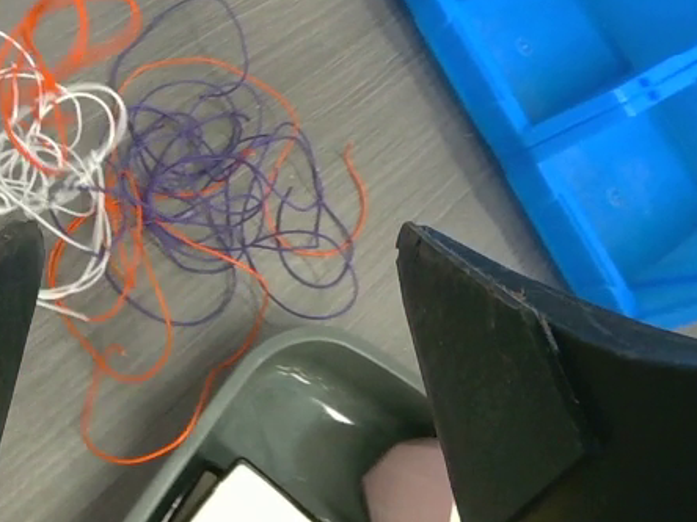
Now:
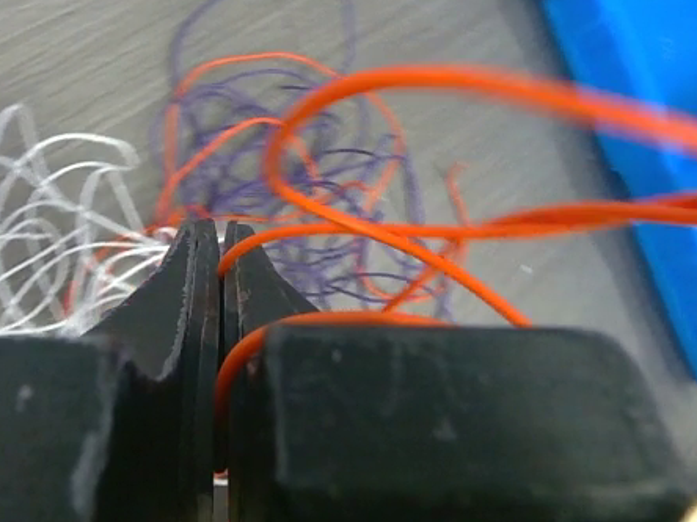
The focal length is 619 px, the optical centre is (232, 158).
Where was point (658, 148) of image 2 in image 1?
[505, 115]
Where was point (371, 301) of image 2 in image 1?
[288, 256]
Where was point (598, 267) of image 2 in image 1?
[485, 221]
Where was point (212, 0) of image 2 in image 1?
[141, 37]
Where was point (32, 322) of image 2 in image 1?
hidden
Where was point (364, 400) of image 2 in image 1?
on the gripper
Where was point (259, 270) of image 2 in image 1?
on the gripper
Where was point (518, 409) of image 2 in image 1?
on the gripper
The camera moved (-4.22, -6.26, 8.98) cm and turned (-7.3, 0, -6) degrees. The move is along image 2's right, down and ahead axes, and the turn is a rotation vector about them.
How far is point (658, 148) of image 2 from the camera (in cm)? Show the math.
Match in image 1: (505, 115)
Lens distortion: small
Corrected for the turn = (505, 115) rotated by (7.3, 0, 6) degrees = (516, 64)
Parallax in x = 516 - 658 = -142 px
Pixels from centre = 516 - 232 = 284 px
Depth = (focal length * move right - pixels from centre * move ahead) / parallax = (619 * (-4.22) - 284 * 8.98) / (-142) = (-2612.18 - 2550.32) / (-142) = -5162.5 / (-142) = 36.4 cm
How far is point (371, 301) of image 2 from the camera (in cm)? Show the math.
Match in image 1: (288, 256)
Lens distortion: small
Corrected for the turn = (288, 256) rotated by (7.3, 0, 6) degrees = (281, 182)
Parallax in y = 182 - 301 = -119 px
Pixels from centre = 182 - 158 = 24 px
Depth = (focal length * move down - pixels from centre * move ahead) / parallax = (619 * (-6.26) - 24 * 8.98) / (-119) = (-3874.94 - 215.52) / (-119) = -4090.46 / (-119) = 34.4 cm
